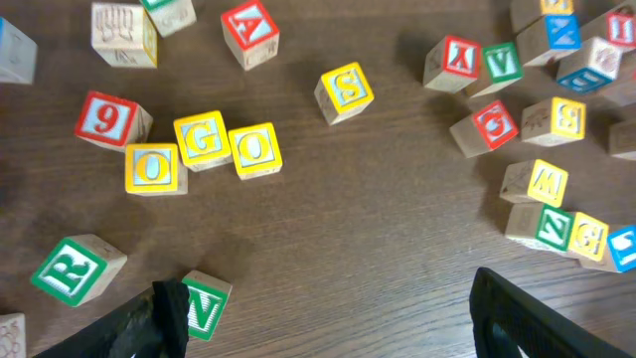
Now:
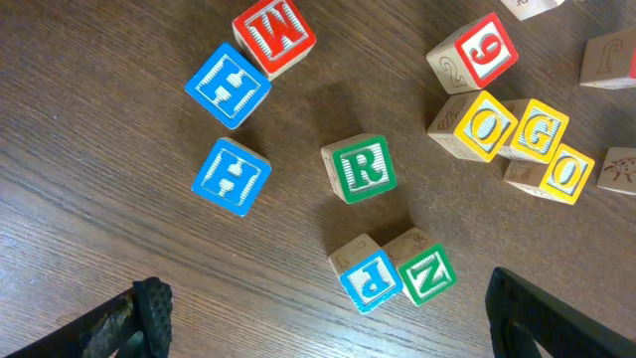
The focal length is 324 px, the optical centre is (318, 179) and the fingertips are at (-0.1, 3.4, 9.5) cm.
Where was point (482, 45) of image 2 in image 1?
[99, 117]
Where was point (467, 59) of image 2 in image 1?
[95, 135]
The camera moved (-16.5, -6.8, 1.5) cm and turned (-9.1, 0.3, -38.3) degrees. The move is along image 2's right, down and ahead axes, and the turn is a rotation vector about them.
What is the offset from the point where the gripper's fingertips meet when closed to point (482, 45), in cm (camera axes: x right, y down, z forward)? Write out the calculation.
In image 1: (99, 117)
Lens distortion: small
Without the rotation = (99, 117) rotated by (9.1, -0.3, 38.3) degrees = (189, -71)
Shift in x = 189 - 482 = -293 px
Pixels from centre = 189 - 318 = -129 px
Depth = (focal length * move right - pixels from centre * move ahead) / shift = (324 * (-16.5) - (-129) * 1.5) / (-293) = (-5346 - (-193.5)) / (-293) = -5152.5 / (-293) = 17.6 cm
Right of the camera ~ 9.0 cm
Down from the camera ~ -7.4 cm
From the fingertips = (right, down, depth) - fingertips = (9.0, -7.4, 17.6) - (-0.1, 3.4, 9.5) = (9.1, -10.8, 8.1) cm
If I closed now, would that point be between the fingertips? no
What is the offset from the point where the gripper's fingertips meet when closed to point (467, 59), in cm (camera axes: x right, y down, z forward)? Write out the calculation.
In image 1: (95, 135)
Lens distortion: small
Without the rotation = (95, 135) rotated by (9.1, -0.3, 38.3) degrees = (175, -57)
Shift in x = 175 - 467 = -292 px
Pixels from centre = 175 - 318 = -143 px
Depth = (focal length * move right - pixels from centre * move ahead) / shift = (324 * (-16.5) - (-143) * 1.5) / (-292) = (-5346 - (-214.5)) / (-292) = -5131.5 / (-292) = 17.6 cm
Right of the camera = (x - centre x) * depth / focal length = (467 - 318) * 17.6 / 324 = 8.1 cm
Down from the camera = (y - centre y) * depth / focal length = (59 - 179) * 17.6 / 324 = -6.5 cm
From the fingertips = (right, down, depth) - fingertips = (8.1, -6.5, 17.6) - (-0.1, 3.4, 9.5) = (8.2, -9.9, 8.1) cm
If I closed now, would that point be between the fingertips? no
